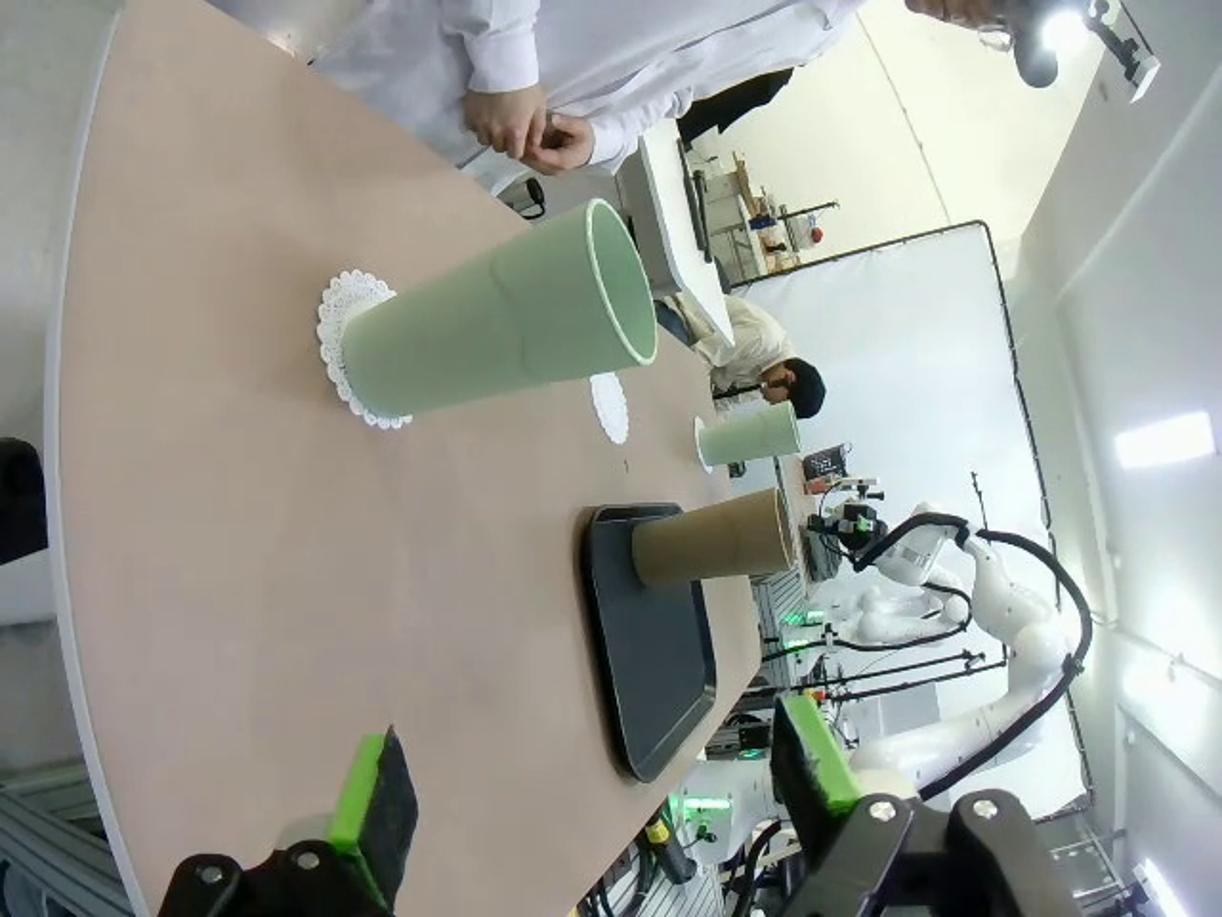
<question>Which is true of the tan cup at 739,535 compared with the coaster at 354,291: it is farther from the camera, or it is closer to the camera?
A: closer
B: farther</question>
<answer>B</answer>
<question>Which vertical direction in the image is the mint cup at 554,306 from the tray at 652,629? Pick up or down.
A: up
B: down</question>
<answer>A</answer>
<question>Assuming the camera doesn't move, which way should the coaster at 354,291 be pushed sideways so it sits in the horizontal centre of the image?
A: right
B: left</question>
<answer>A</answer>
<question>The tan cup at 739,535 is the target. Which way does the mint cup at 554,306 have to move in the image to reach it, right or left?
A: left
B: right</question>
<answer>B</answer>
<question>Judging by the image, which way, down or up, should the tray at 652,629 go to reach the coaster at 354,291?
A: up
B: down</question>
<answer>A</answer>
<question>Robot gripper fingers open to 10cm: is the mint cup at 554,306 narrow enough to fit between them?
A: Yes
B: No</question>
<answer>A</answer>
